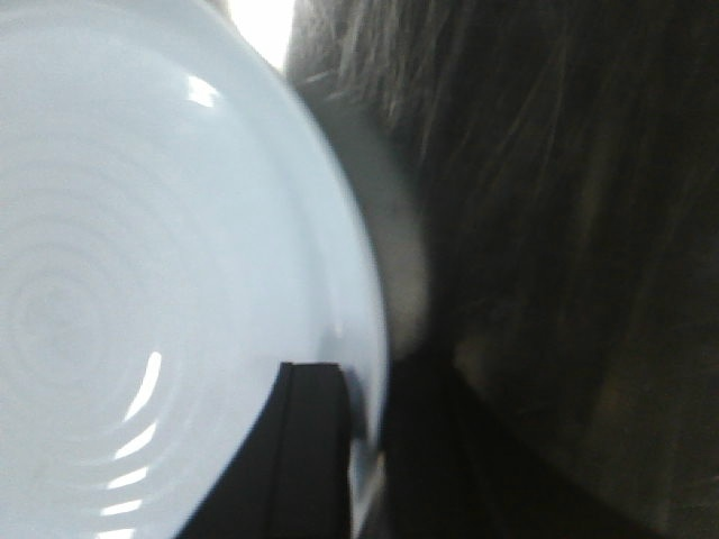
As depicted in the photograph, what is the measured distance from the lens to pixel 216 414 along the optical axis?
14.4 centimetres

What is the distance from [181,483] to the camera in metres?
0.146

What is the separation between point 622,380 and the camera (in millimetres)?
122

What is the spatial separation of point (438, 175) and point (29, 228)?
11.4 cm

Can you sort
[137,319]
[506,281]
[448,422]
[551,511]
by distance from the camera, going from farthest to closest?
[137,319]
[506,281]
[448,422]
[551,511]

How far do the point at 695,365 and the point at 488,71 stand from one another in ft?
0.253

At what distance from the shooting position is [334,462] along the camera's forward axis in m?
0.079

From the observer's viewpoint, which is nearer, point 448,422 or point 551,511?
point 551,511

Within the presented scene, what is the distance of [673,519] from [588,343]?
0.042 m

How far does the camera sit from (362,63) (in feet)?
0.435

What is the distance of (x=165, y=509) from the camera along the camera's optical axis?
0.146m

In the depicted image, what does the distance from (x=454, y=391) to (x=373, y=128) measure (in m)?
0.066

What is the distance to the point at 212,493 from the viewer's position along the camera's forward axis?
2.88 inches

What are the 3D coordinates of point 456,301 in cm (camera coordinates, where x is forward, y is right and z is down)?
(13.1, 2.3, 1.2)

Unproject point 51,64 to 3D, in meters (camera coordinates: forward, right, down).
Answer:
(0.147, -0.081, -0.049)

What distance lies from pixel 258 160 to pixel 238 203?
0.042ft

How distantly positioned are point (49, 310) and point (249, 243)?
64 mm

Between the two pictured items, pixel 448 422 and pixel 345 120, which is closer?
pixel 448 422

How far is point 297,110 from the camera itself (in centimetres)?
12.4

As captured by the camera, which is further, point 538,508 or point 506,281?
point 506,281

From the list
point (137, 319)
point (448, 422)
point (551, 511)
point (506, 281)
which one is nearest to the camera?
point (551, 511)

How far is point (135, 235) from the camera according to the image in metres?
0.147

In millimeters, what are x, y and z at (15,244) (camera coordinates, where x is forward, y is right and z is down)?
(157, -97, -1)
